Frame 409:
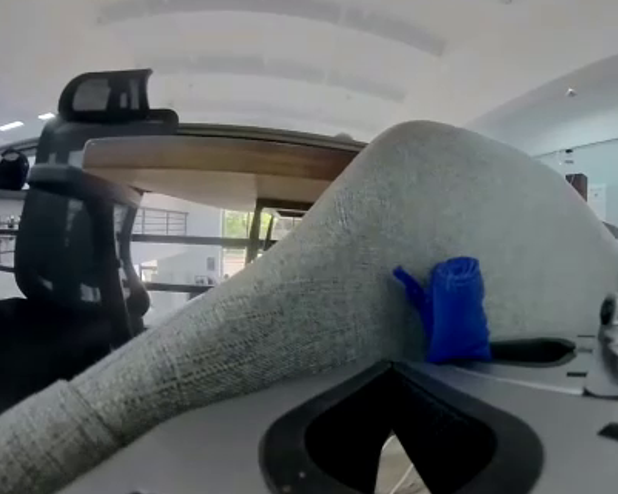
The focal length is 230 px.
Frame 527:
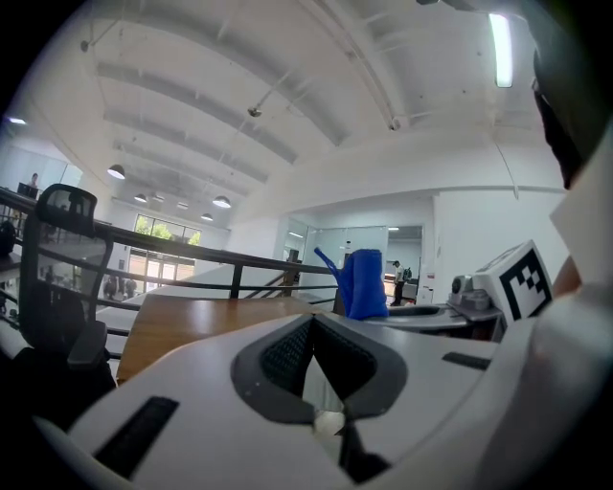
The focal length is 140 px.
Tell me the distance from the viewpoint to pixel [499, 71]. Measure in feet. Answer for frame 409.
About 5.2 feet.
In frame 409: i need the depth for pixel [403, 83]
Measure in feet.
11.7 feet.
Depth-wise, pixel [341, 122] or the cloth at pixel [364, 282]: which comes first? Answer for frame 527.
The cloth at pixel [364, 282], it seems.
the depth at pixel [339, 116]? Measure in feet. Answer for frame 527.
I'd say 6.8 feet.
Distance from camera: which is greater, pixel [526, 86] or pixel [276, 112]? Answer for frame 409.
Pixel [276, 112], it's more distant.
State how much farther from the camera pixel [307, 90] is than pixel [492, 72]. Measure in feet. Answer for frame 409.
I'd say 8.3 feet.
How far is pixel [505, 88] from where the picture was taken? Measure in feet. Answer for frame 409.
Estimated at 5.0 feet.
